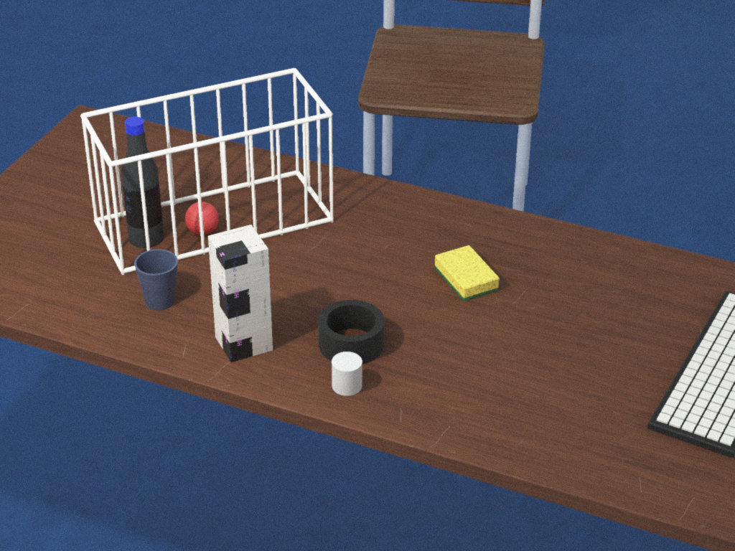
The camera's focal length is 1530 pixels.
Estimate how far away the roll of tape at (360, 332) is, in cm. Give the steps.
Actual size ≈ 9.9 cm
Edges: (319, 332), (384, 332)
Size in pixels = 384 - 319 = 65 px
Depth = focal length * actual size / size in pixels = 1530 * 9.9 / 65 = 233.0 cm
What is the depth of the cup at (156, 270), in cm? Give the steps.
Actual size ≈ 9.7 cm
Edges: (156, 249), (156, 310)
Size in pixels = 310 - 249 = 61 px
Depth = focal length * actual size / size in pixels = 1530 * 9.7 / 61 = 243.3 cm
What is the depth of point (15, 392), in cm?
356.9
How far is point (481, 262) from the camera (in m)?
2.509
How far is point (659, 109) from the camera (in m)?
4.590
